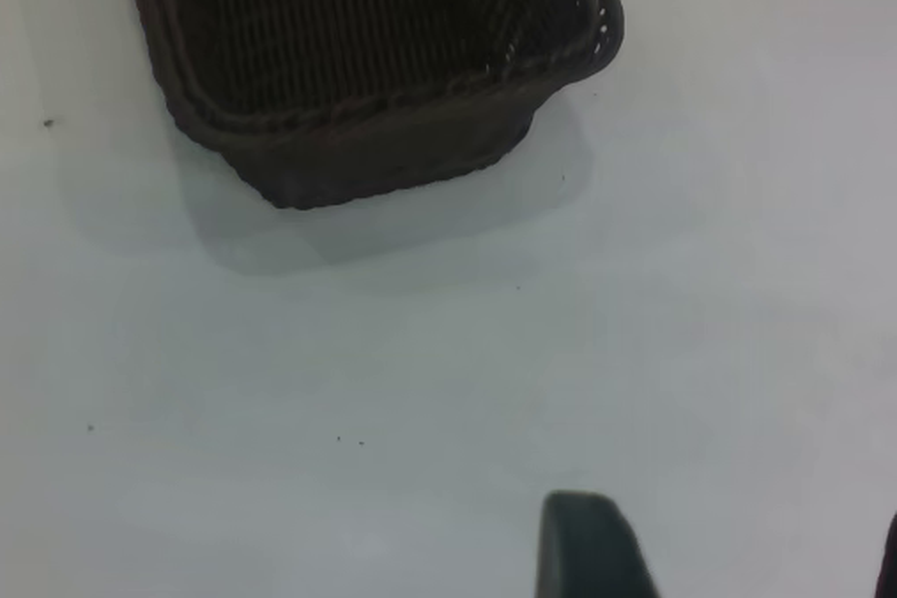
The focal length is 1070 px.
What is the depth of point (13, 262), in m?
0.510
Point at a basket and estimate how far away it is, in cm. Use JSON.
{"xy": [363, 32], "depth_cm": 57.9}
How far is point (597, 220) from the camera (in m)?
0.526
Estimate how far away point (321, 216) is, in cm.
52.6
